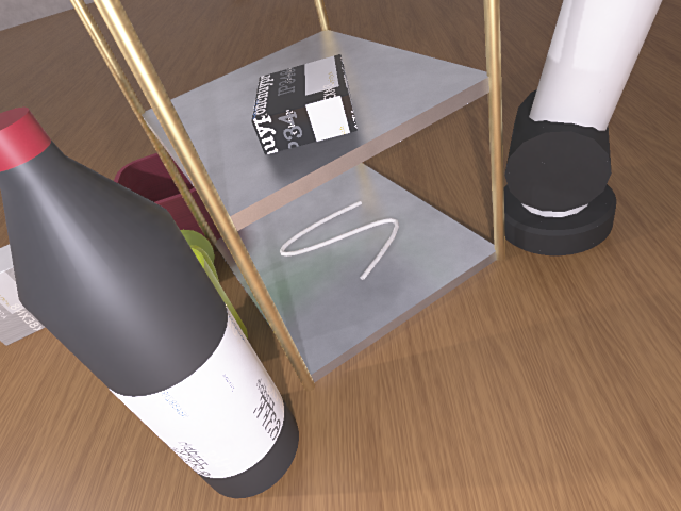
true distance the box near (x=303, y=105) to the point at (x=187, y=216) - 33cm.
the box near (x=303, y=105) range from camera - 34cm.
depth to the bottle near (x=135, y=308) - 24cm.
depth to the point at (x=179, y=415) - 29cm.
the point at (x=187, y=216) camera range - 62cm.
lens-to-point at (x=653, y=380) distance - 37cm.
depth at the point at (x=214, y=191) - 29cm.
